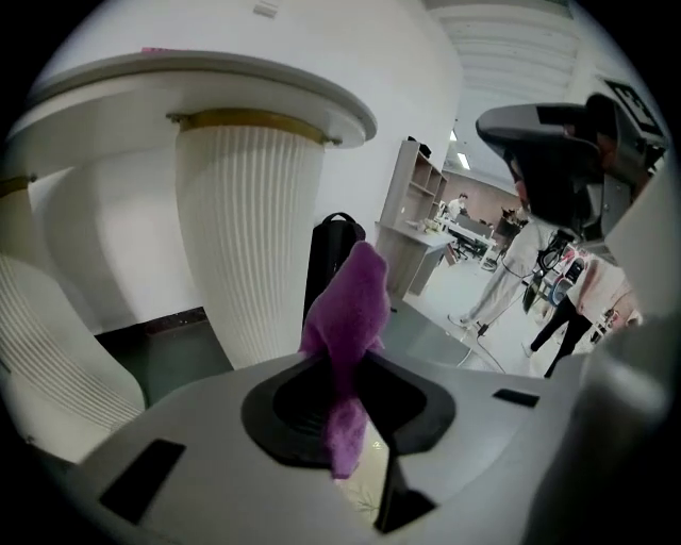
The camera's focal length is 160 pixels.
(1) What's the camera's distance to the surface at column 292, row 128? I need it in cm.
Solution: 15.9 centimeters.
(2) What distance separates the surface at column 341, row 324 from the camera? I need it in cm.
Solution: 9.0 centimeters.
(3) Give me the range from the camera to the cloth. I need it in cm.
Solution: 9.0 centimeters.
